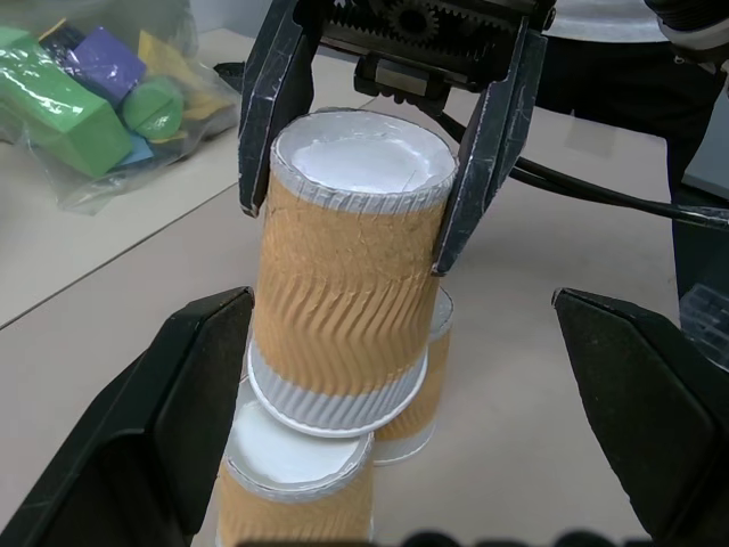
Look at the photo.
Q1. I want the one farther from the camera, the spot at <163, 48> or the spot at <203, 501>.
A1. spot at <163, 48>

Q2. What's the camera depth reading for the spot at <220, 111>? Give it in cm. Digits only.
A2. 47.6

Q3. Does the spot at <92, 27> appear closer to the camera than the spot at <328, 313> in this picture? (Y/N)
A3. N

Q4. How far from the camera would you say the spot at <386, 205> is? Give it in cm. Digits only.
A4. 10.2

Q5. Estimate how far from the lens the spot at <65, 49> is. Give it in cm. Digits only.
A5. 35.7

